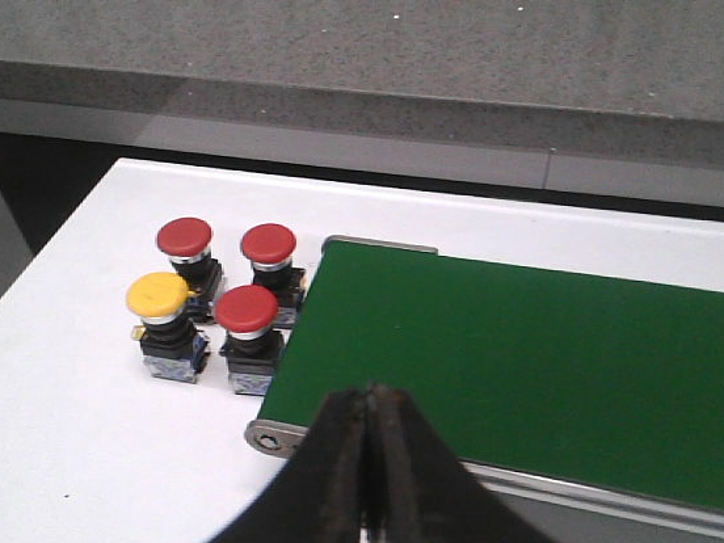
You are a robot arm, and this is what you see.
### Does the red button at x=184, y=236 have a width above 2 centimeters? Return a boolean.
True

### Quick check: is the yellow button at x=158, y=294 more than 1.8 centimeters wide? Return a boolean.
True

### Should the red button at x=184, y=236 be moved right or left so that it lands in the horizontal middle of the photo?
Right.

